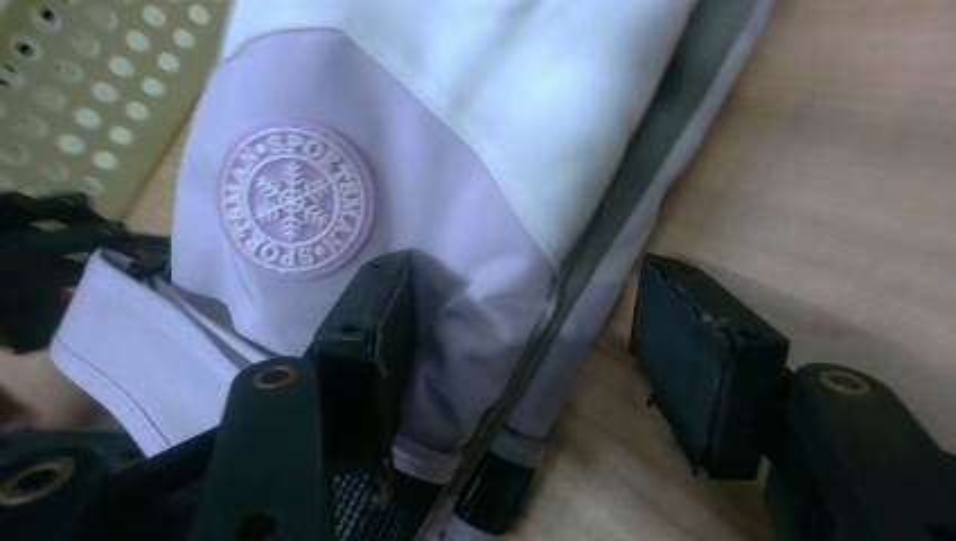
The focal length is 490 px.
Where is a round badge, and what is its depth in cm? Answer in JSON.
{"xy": [296, 201], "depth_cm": 9.9}
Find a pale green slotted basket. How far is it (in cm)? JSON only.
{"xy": [104, 61], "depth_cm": 23.2}
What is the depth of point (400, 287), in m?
0.089
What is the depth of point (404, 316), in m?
0.091
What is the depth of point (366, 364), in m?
0.071
